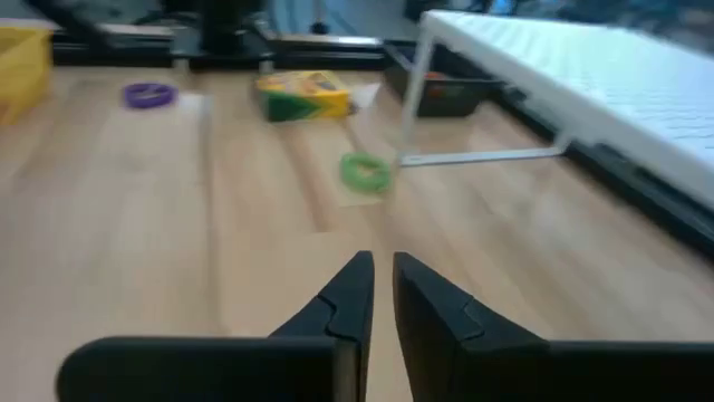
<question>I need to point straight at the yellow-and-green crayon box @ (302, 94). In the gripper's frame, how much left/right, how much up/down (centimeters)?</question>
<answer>Left 6.6 cm and up 2.8 cm.</answer>
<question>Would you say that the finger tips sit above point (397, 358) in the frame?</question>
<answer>Yes.</answer>
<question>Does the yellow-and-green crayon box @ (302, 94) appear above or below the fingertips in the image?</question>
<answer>Above.</answer>
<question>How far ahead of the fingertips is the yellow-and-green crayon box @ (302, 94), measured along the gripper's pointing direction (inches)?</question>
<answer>Approx. 12.3 in.</answer>
